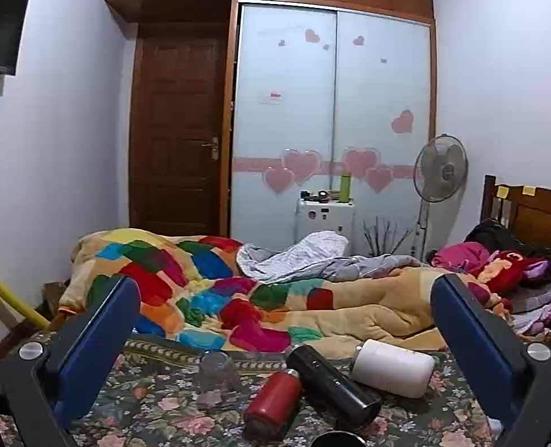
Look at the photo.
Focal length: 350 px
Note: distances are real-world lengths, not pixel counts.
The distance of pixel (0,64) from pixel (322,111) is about 1.99 meters.
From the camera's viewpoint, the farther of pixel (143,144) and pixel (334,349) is pixel (143,144).
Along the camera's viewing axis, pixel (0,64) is 0.99 meters out.
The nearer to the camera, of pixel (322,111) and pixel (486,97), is pixel (486,97).
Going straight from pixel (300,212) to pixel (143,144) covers 1.60 meters.
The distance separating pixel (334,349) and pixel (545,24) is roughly 1.68 meters.
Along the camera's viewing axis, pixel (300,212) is 2.14 meters out.
